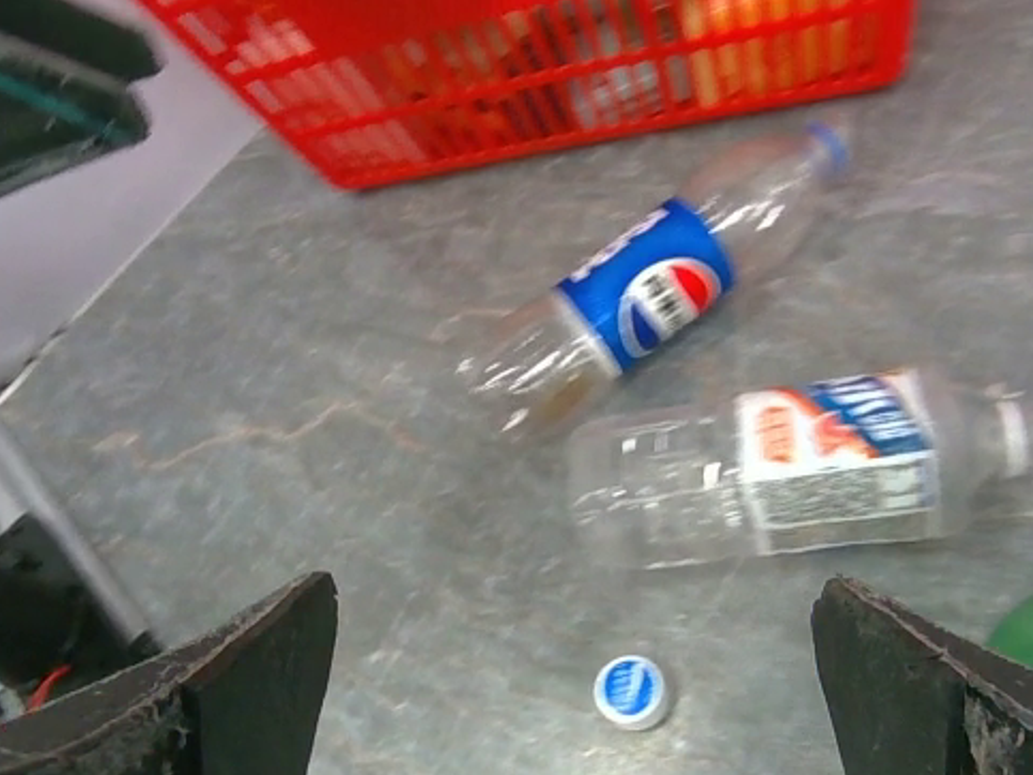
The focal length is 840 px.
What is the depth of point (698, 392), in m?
0.434
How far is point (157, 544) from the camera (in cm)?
51.5
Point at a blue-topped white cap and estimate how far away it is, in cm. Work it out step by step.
Pixel: (627, 690)
Opposite edges: (631, 656), (631, 728)
Size in the image = 728 - 656 = 72 px
True size ≈ 3.1 cm
Depth = focal length × true size / size in the image = 840 × 3.1 / 72 = 36.2 cm
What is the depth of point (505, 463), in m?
0.454
